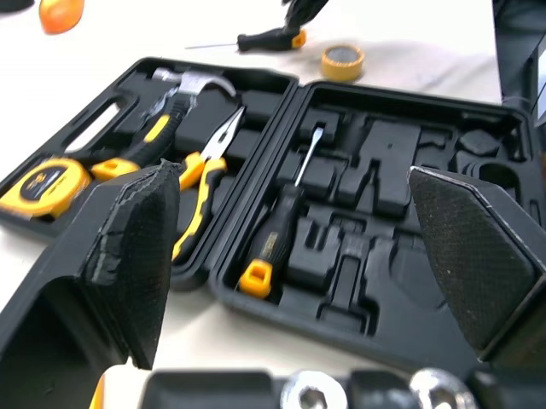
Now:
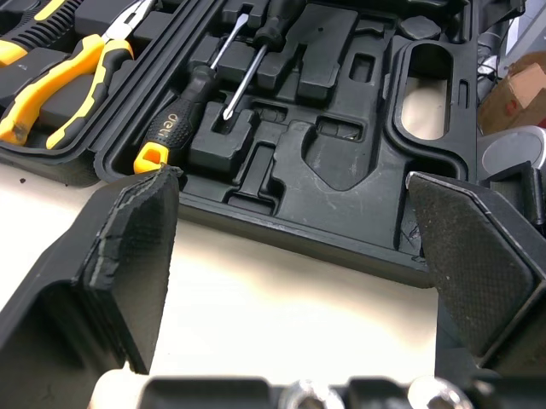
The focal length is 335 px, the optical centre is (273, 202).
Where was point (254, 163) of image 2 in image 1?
[342, 274]
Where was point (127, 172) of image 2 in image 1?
[235, 287]
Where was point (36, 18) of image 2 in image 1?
[145, 139]
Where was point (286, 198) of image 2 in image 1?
[380, 317]
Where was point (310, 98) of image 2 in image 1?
[388, 213]
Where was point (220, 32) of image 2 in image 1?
[298, 148]
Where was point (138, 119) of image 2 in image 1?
[241, 236]
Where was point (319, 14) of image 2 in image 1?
[387, 129]
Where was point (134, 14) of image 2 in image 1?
[226, 133]
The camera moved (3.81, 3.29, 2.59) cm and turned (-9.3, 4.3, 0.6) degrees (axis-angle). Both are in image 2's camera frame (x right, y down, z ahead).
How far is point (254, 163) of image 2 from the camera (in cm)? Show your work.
In image 1: (342, 274)
Lens distortion: small
Without the rotation = (342, 274) rotated by (9.3, -4.3, -0.6) degrees = (315, 217)
Parallax in x = 315 − 254 = 61 px
Pixels from centre = 315 − 273 = 42 px
Depth = (focal length × move right − pixels from centre × move ahead) / parallax = (335 × 3.81 − 42 × 2.59) / 61 = (1276.35 − 108.78) / 61 = 1167.57 / 61 = 19.1 cm
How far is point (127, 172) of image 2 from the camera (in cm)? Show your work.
In image 1: (235, 287)
Lens distortion: small
Without the rotation = (235, 287) rotated by (9.3, -4.3, -0.6) degrees = (211, 232)
Parallax in x = 211 − 127 = 84 px
Pixels from centre = 211 − 273 = -62 px
Depth = (focal length × move right − pixels from centre × move ahead) / parallax = (335 × 3.81 − (-62) × 2.59) / 84 = (1276.35 − (-160.58)) / 84 = 1436.93 / 84 = 17.1 cm
